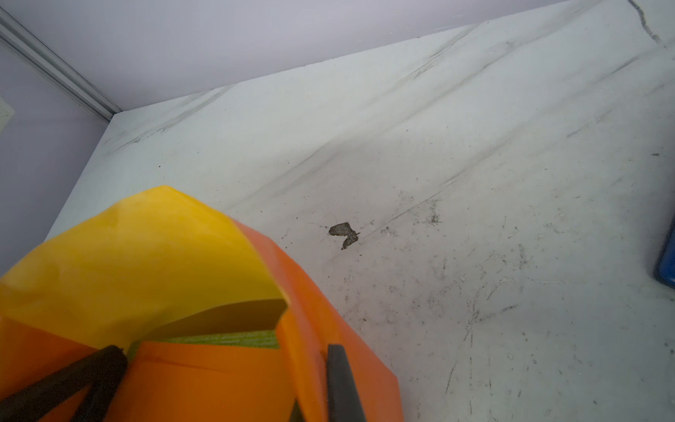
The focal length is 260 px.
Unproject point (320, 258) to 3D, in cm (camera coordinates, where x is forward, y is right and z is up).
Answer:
(27.0, -1.8, -4.6)

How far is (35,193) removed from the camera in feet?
1.430

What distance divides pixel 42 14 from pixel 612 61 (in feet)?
2.567

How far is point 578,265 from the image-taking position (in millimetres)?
212

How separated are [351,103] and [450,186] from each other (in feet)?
0.552

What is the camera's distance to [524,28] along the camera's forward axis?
32.7 centimetres

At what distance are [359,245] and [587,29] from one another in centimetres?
33.5

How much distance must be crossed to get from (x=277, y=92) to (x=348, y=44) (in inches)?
5.09

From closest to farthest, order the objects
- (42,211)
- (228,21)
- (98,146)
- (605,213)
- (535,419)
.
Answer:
(535,419) → (605,213) → (228,21) → (42,211) → (98,146)

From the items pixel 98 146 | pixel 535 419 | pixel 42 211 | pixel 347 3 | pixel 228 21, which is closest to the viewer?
pixel 535 419

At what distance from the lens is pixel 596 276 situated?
20.6 centimetres

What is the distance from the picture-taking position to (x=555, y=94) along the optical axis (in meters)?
0.280

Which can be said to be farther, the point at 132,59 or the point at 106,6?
the point at 132,59

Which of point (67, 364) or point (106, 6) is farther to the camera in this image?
point (106, 6)

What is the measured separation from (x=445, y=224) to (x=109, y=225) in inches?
9.66

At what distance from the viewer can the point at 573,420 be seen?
176mm

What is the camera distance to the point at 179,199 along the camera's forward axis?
0.099 m

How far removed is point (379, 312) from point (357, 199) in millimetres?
110

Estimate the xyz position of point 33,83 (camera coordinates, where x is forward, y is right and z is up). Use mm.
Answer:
(441, -546, 212)

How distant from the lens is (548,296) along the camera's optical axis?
0.208 m

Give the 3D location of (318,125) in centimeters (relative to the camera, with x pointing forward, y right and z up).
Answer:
(35.3, -2.7, 10.7)

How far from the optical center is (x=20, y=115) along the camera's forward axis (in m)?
0.425

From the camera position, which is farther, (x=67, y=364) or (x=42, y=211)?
(x=42, y=211)
